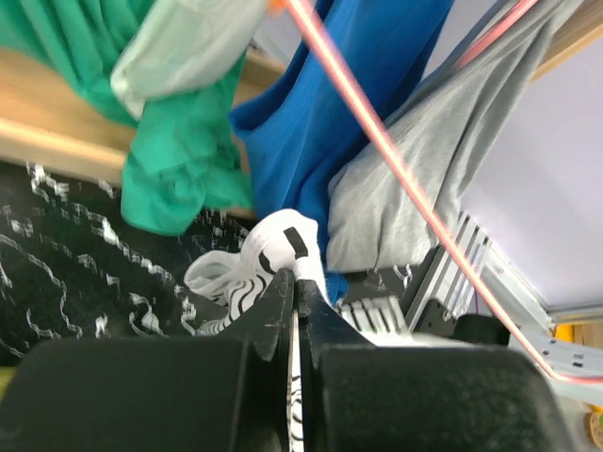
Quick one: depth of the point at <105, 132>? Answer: 43.4cm
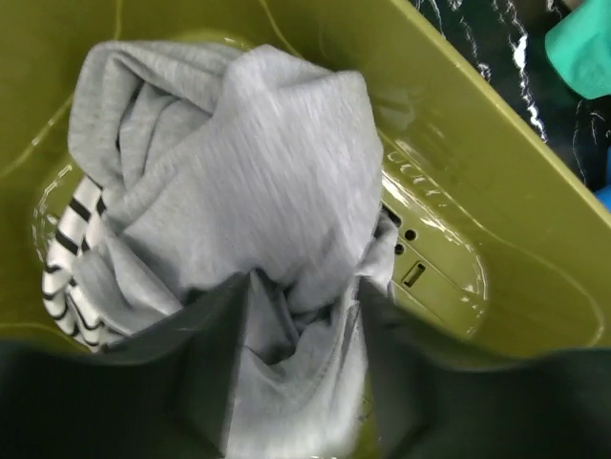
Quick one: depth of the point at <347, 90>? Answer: 15.7cm
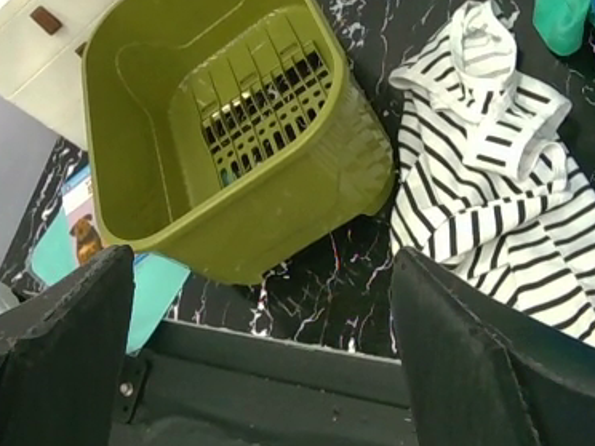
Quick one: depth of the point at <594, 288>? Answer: 46.6cm
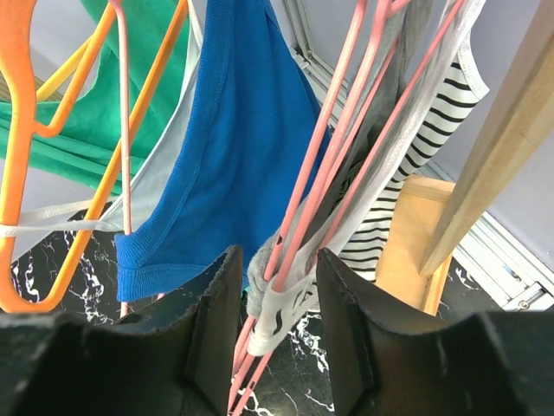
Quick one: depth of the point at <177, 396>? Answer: 6.3cm
